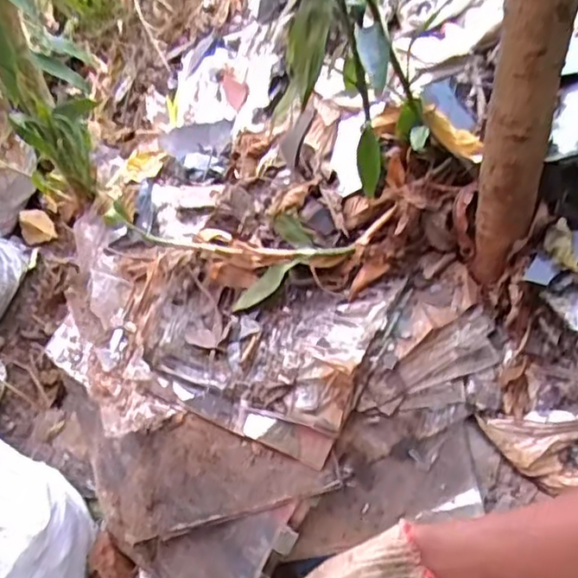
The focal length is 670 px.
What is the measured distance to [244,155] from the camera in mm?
1350

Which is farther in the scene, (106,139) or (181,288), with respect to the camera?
(106,139)

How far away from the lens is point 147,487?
1083 mm

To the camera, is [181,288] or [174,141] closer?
[181,288]

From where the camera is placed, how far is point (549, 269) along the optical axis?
96.2 centimetres

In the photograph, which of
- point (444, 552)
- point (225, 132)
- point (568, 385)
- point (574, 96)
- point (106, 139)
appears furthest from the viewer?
point (106, 139)

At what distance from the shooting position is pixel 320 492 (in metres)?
1.00

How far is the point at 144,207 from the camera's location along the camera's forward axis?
1.28 m

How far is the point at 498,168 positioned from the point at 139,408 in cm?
65.5

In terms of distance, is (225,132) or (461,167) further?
(225,132)

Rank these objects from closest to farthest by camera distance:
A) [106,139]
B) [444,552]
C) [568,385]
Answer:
[444,552] < [568,385] < [106,139]

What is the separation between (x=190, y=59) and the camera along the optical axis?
1.50m

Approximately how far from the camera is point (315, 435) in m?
1.01

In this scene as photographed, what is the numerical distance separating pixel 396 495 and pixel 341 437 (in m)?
0.13

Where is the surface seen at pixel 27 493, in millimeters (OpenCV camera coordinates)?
(-417, 326, 1036)

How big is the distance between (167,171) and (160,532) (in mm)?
778

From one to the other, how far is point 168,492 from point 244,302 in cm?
33.9

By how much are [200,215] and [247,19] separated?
0.46m

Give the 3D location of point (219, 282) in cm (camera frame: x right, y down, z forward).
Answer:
(-11.7, -0.9, 113.0)

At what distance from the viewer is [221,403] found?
105.9cm

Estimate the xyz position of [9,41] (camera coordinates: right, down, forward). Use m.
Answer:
(-0.438, -0.382, 1.113)

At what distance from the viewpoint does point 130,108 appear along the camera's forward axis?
165.2cm

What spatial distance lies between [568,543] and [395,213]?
745mm
